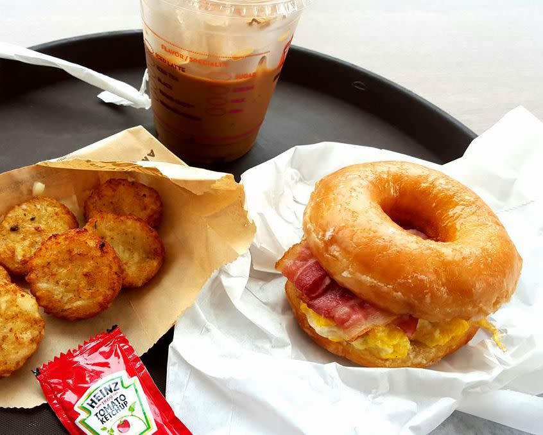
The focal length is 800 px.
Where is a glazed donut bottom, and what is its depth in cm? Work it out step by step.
Pixel: (370, 356)
Edges: (298, 323), (458, 348)
Size in the image = √((458 - 298)² + (348 - 323)²) = 162 px
Actual size ≈ 6.8 cm
Distance from the camera = focal length · actual size / size in the image = 800 · 6.8 / 162 = 33.6 cm
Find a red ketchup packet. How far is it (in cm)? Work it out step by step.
Pixel: (106, 390)
Edges: (45, 363), (190, 433)
Size in the image = √((190 - 45)² + (433 - 363)²) = 161 px
Actual size ≈ 6.3 cm
Distance from the camera = focal length · actual size / size in the image = 800 · 6.3 / 161 = 31.3 cm
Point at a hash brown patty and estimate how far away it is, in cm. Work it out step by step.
Pixel: (75, 275)
Edges: (27, 281), (121, 268)
Size in the image = √((121 - 27)² + (281 - 268)²) = 95 px
Actual size ≈ 3.9 cm
Distance from the camera = focal length · actual size / size in the image = 800 · 3.9 / 95 = 32.8 cm
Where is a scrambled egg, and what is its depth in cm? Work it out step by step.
Pixel: (396, 337)
Edges: (315, 331), (498, 337)
Size in the image = √((498 - 315)² + (337 - 331)²) = 183 px
Actual size ≈ 7.6 cm
Distance from the camera = focal length · actual size / size in the image = 800 · 7.6 / 183 = 33.2 cm
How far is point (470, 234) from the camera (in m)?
0.34
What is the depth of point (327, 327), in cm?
33.4
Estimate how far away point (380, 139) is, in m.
0.44
